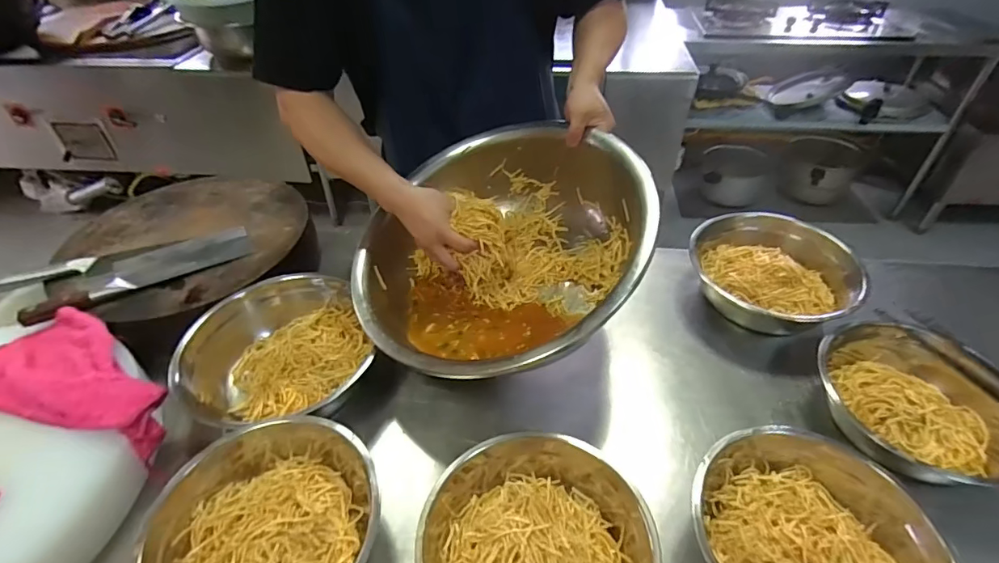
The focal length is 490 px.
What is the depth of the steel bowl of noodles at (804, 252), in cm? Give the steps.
Edges: (694, 271), (867, 272)
Actual span: about 27.8 cm
Apparent span = sqrt((867 - 694)^2 + (272 - 271)^2) = 173 px
Depth = focal length * actual span / apparent span = 490 * 27.8 / 173 = 78.7 cm
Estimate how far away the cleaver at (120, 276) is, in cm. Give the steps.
Edges: (17, 313), (249, 236)
Actual span: about 38.9 cm
Apparent span = sqrt((249 - 17)^2 + (313 - 236)^2) = 244 px
Depth = focal length * actual span / apparent span = 490 * 38.9 / 244 = 78.1 cm
